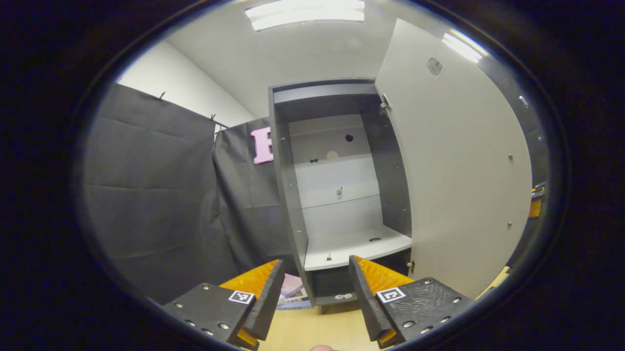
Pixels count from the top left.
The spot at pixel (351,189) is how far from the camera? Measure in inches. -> 28.8 inches.
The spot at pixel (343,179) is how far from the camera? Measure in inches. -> 29.0 inches.
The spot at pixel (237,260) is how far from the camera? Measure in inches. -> 38.8 inches.
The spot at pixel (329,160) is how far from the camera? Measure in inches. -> 29.4 inches.
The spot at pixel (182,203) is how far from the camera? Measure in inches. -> 30.1 inches.
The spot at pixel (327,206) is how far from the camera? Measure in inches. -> 28.5 inches.
